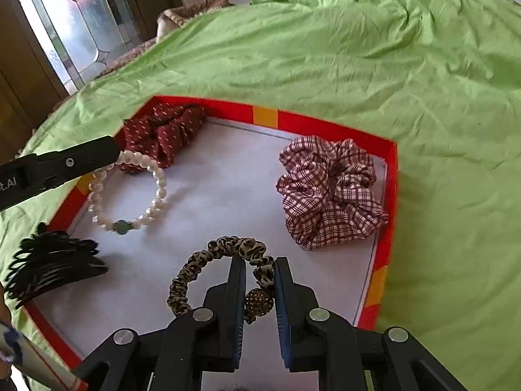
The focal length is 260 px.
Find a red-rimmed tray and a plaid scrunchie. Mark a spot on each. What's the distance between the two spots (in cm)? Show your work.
Red-rimmed tray: at (391, 177), depth ≈ 18.5 cm
Plaid scrunchie: at (330, 189), depth ≈ 17.0 cm
Difference in the image plane ≈ 5.8 cm
Depth difference = 18.5 - 17.0 = 1.5 cm
Distance = sqrt(difference in the image plane^2 + depth difference^2) = sqrt(5.8^2 + 1.5^2) = 6.0 cm
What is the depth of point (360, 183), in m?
0.169
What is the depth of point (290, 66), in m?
0.323
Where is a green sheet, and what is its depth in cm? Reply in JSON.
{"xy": [449, 84], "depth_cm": 27.6}
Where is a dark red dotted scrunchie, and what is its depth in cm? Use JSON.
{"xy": [164, 133], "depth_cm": 22.0}
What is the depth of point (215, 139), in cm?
24.8
